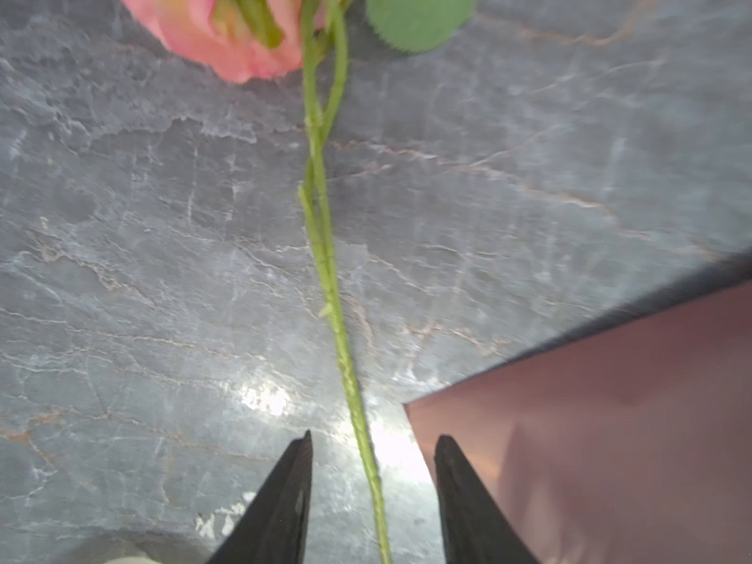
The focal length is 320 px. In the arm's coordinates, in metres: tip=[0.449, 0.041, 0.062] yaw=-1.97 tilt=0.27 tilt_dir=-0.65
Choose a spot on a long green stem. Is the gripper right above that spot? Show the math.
Long green stem: pixel (318, 120)
Spot straight below the gripper: (353, 372)
Error right in the image: about -0.012 m
Error up in the image: about 0.099 m
Image right, in the arm's axes = (cos(yaw), sin(yaw)) = (cos(-1.97), sin(-1.97)) = (-0.389, -0.921)
Image up, in the arm's axes = (-sin(yaw), cos(yaw)) = (0.921, -0.389)
Move = error right * image right + error up * image up = -0.012 * (-0.389, -0.921) + 0.099 * (0.921, -0.389) = (0.096, -0.027) m
New position = tip + move = (0.449, 0.041) + (0.096, -0.027) = (0.545, 0.014) m
Length of the move = sqrt(0.096^2 + (-0.027)^2) = 0.100 m
Lined up (within 0.02 m)? 0.100 >= 0.02, so no
